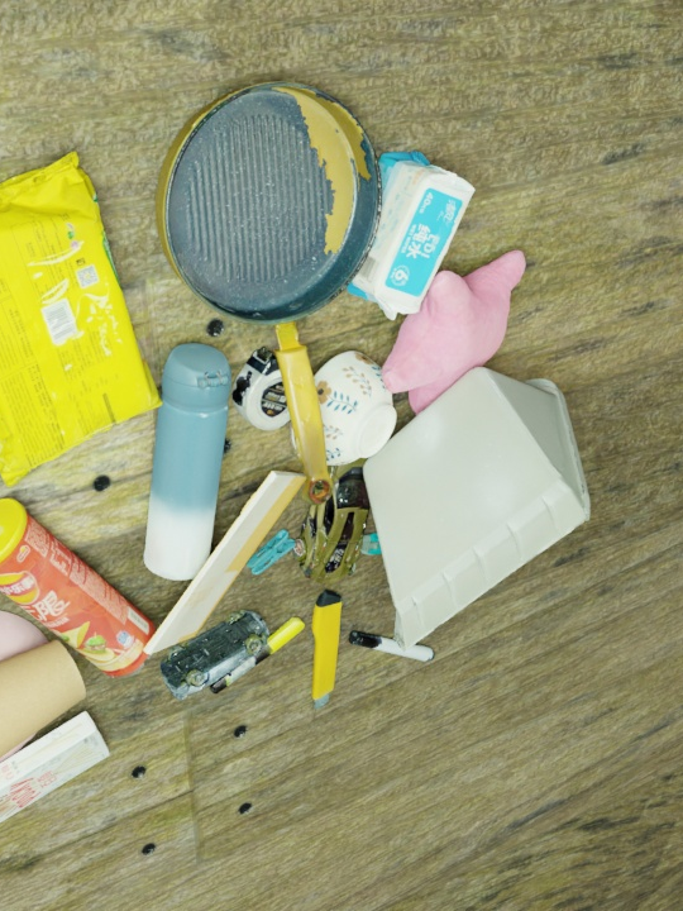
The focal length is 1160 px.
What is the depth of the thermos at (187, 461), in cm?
105.8
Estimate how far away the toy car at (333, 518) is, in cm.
119.1
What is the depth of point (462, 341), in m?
1.07
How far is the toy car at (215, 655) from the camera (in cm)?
119.7
